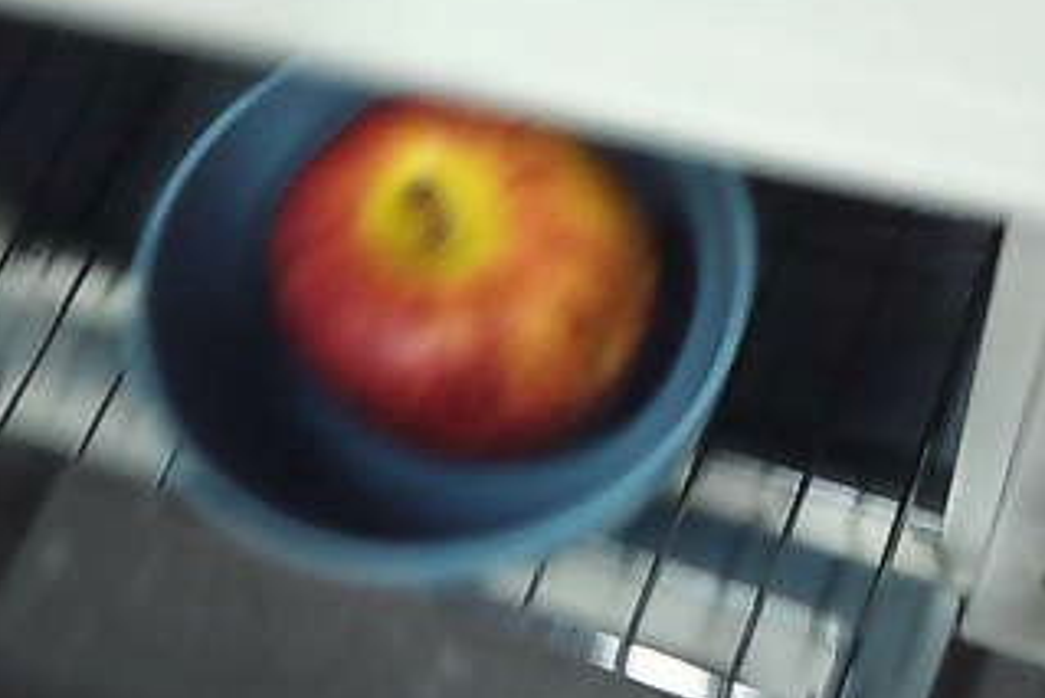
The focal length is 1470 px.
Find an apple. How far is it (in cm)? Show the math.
Location: (463, 263)
Edges: (274, 235), (645, 328)
Span in the image = √((645 - 274)² + (328 - 235)²) = 382 px
Actual span ≈ 7.5 cm
Distance = focal length · actual span / span in the image = 1470 · 7.5 / 382 = 28.9 cm
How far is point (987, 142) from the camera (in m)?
0.182
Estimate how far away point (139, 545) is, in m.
0.420
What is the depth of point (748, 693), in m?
0.369
